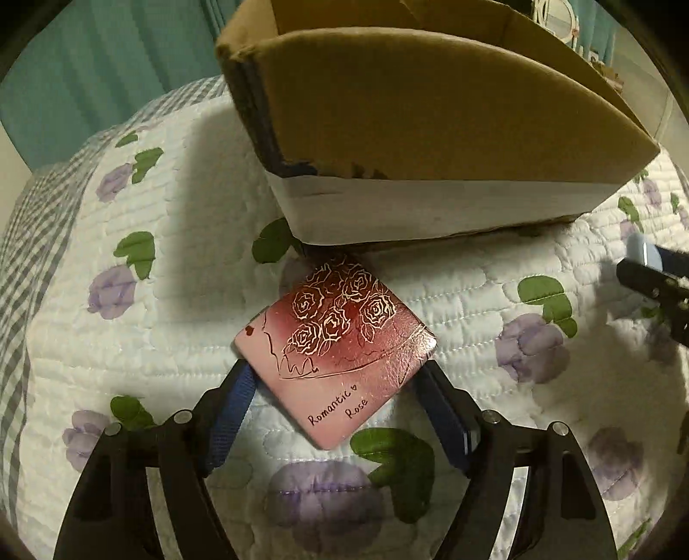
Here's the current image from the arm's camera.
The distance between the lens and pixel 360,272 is 12.5 cm.
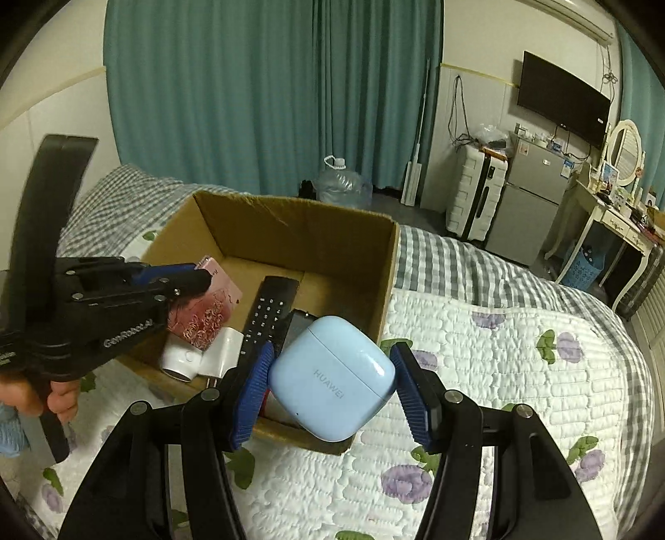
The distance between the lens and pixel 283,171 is 171.2 cm.
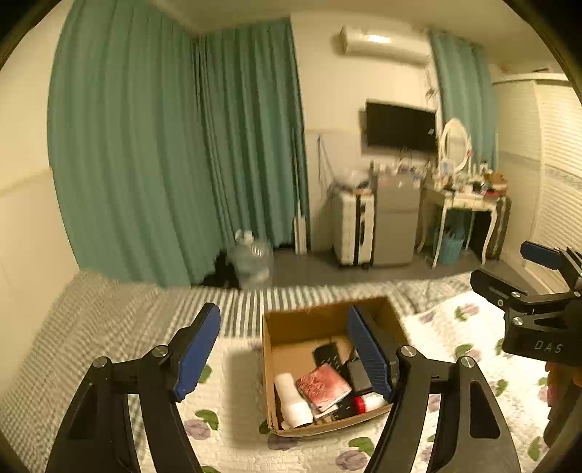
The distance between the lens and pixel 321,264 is 205.0 cm.
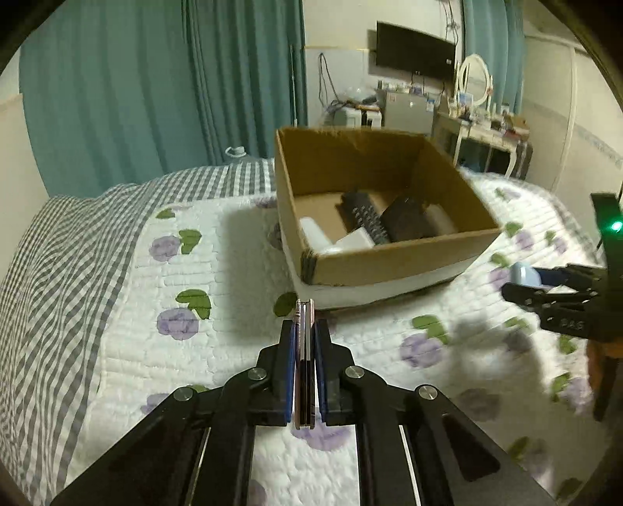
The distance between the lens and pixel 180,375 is 18.6 cm.
